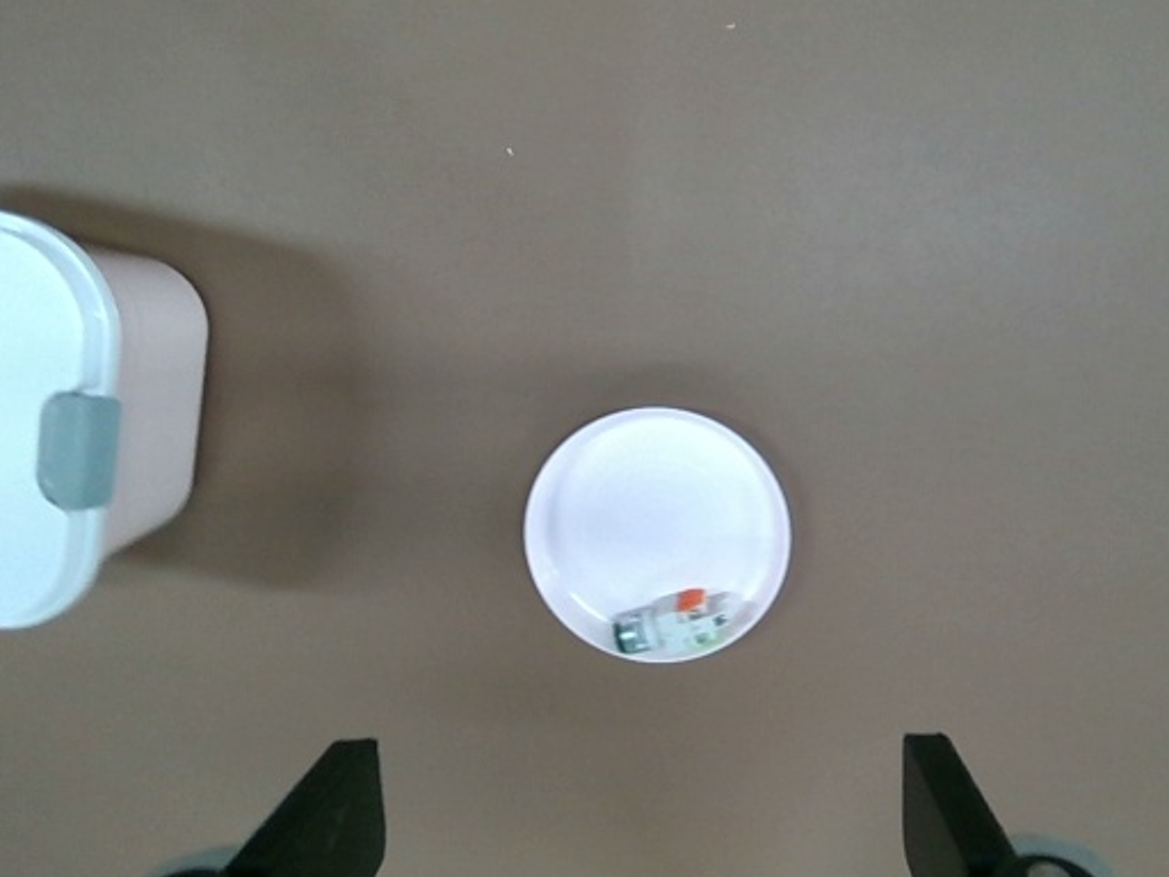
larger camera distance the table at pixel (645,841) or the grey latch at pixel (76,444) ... the table
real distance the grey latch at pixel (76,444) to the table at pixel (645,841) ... 47.3 cm
